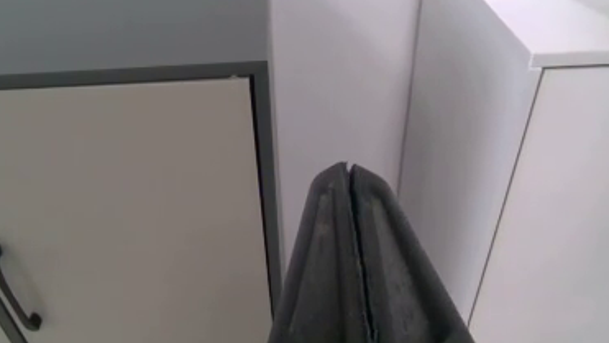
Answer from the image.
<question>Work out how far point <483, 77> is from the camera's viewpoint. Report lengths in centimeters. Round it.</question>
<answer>That's 46 cm.</answer>
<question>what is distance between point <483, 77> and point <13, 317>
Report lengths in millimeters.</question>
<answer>They're about 489 mm apart.</answer>
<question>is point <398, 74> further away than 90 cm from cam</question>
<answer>No</answer>
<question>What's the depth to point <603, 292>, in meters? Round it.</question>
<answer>Point <603, 292> sits about 0.52 m away.</answer>
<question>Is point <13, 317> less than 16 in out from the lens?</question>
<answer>No</answer>
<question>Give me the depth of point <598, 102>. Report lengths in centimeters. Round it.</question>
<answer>39 cm.</answer>
